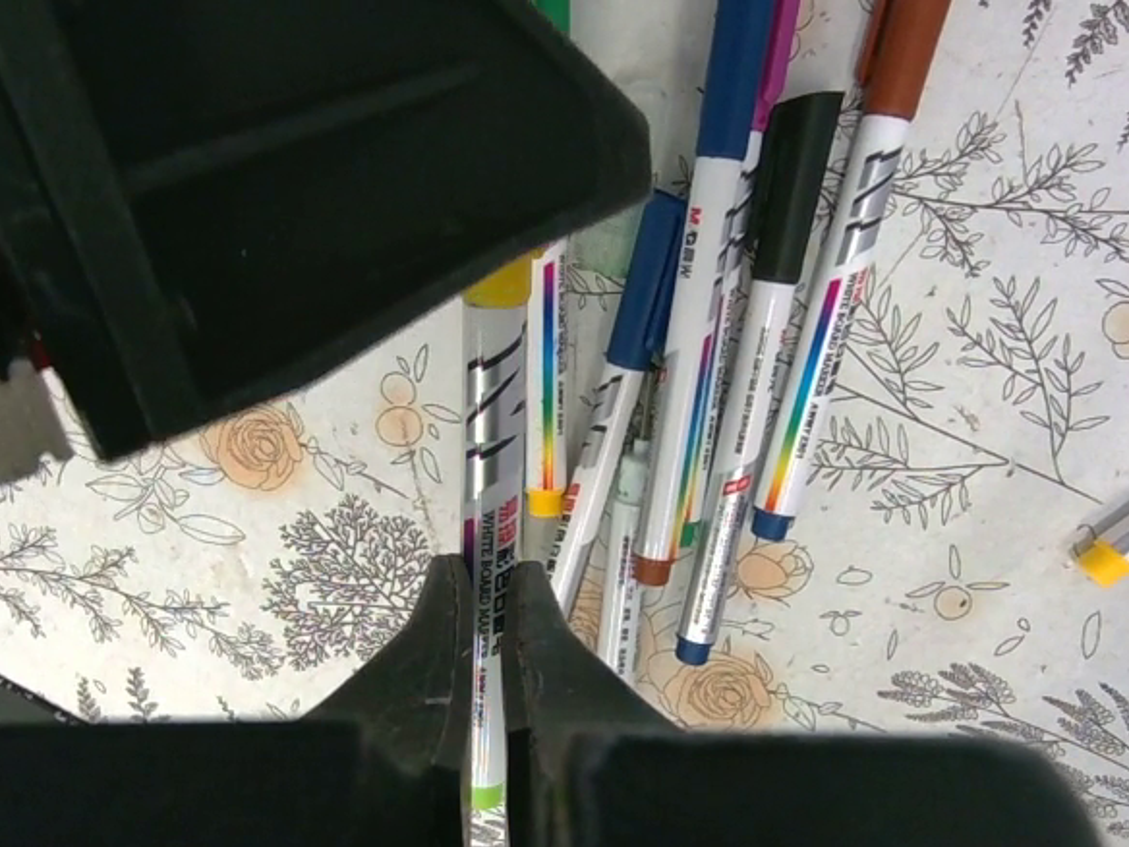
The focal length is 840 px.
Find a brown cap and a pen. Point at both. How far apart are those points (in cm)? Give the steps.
Brown cap: at (897, 53), depth: about 17.5 cm
Pen: at (801, 134), depth: about 18.1 cm
Gap in the image plane: about 2.4 cm
Depth gap = 18.1 - 17.5 = 0.6 cm
Distance = sqrt(gap in the image plane^2 + depth gap^2) = sqrt(2.4^2 + 0.6^2) = 2.5 cm
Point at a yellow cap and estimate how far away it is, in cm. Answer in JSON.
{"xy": [1102, 561], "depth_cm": 19.8}
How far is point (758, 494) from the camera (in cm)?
20.6
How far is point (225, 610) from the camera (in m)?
0.248
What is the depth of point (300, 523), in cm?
23.7
